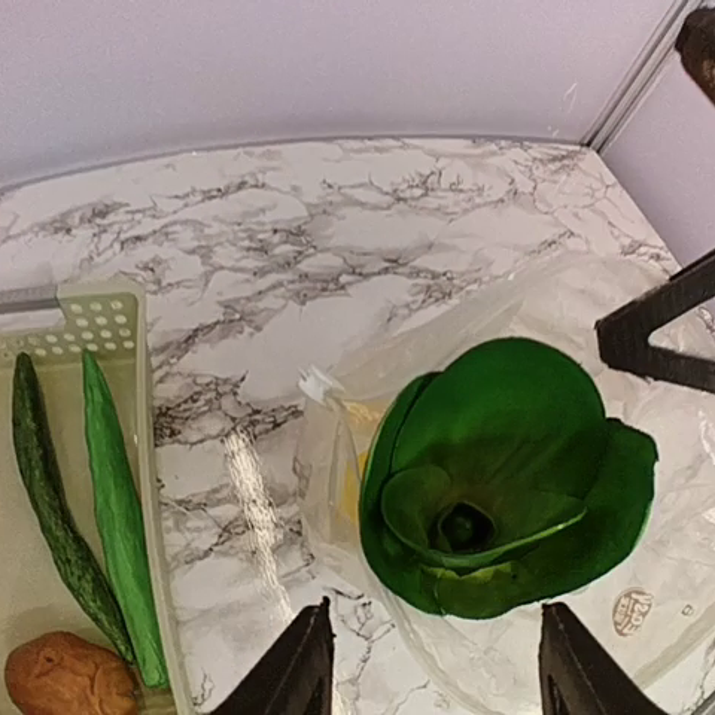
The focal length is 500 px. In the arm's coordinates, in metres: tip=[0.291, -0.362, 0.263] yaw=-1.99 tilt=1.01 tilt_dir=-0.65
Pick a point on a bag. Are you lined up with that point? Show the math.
Bag: pixel (691, 572)
Going straight down, the gripper lands at: (310, 631)
Error right in the picture ≈ 0.351 m
Error up in the picture ≈ 0.036 m
Picture right, in the arm's axes = (cos(yaw), sin(yaw)) = (cos(-1.99), sin(-1.99)) = (-0.407, -0.913)
Picture up, in the arm's axes = (-sin(yaw), cos(yaw)) = (0.913, -0.407)
Move = error right × picture right + error up × picture up = 0.351 × (-0.407, -0.913) + 0.036 × (0.913, -0.407) = (-0.110, -0.335) m
Target = tip + move = (0.291, -0.362) + (-0.110, -0.335) = (0.181, -0.697) m
Distance to move = √((-0.110)² + (-0.335)²) = 0.353 m
Lined up (within 0.02 m)? 0.353 ≥ 0.02, so no
